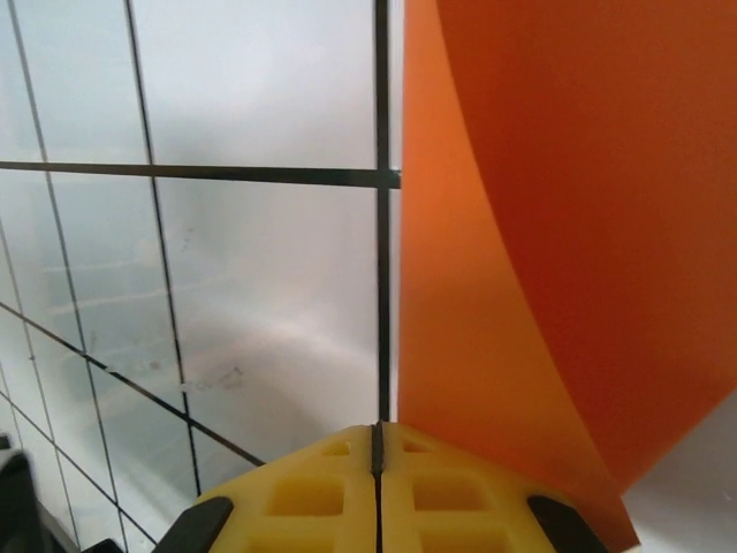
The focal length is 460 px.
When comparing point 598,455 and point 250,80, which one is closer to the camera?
point 598,455

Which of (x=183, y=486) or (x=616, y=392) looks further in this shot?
(x=183, y=486)

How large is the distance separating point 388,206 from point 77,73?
0.503 ft

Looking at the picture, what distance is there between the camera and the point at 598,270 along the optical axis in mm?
65

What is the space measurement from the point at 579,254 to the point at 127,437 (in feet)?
0.812

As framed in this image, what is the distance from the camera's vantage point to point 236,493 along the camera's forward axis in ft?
0.213

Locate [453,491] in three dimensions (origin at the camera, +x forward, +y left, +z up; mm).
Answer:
(71, -13, -33)

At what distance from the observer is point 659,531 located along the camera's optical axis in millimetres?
81

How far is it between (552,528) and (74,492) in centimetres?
38.7

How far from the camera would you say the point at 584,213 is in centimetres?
6.4

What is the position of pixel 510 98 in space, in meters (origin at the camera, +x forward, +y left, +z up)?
(0.065, -0.021, 0.026)

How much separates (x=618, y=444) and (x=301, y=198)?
87 millimetres

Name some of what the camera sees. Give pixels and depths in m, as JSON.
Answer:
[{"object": "paper", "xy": [553, 230], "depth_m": 0.066}]

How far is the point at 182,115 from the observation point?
140mm

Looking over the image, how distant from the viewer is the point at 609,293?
0.065 metres

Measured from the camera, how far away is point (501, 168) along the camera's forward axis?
0.067 metres

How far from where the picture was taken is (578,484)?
6.7 cm

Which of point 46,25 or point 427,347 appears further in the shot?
point 46,25
